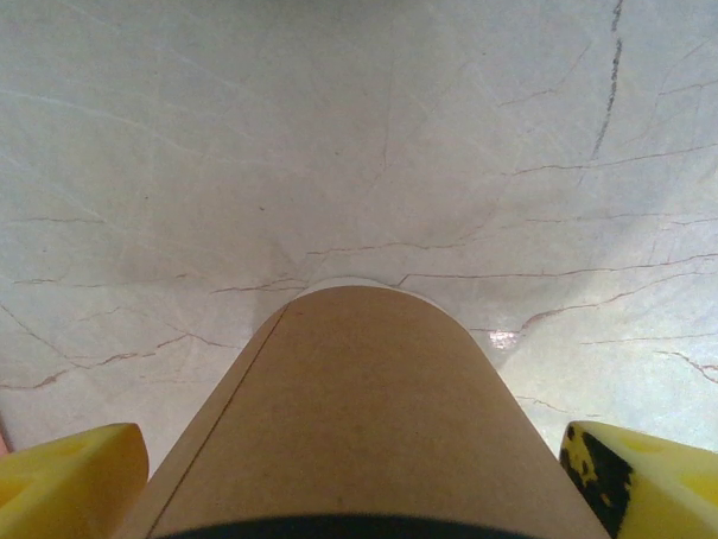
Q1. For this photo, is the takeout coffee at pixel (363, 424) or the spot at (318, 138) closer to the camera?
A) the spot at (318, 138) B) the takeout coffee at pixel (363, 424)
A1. B

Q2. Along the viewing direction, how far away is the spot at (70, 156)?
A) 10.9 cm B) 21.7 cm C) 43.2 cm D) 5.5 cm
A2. A

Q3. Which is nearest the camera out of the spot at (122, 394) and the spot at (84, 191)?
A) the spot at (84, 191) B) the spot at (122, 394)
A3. A

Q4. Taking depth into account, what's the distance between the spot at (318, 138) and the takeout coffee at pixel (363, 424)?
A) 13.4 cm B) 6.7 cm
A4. B

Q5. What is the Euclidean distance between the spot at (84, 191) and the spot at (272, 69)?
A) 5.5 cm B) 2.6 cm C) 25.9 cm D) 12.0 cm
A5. A

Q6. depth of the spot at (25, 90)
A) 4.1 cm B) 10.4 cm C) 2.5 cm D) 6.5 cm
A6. B

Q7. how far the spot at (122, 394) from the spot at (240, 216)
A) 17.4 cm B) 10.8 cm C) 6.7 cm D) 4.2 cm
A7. C

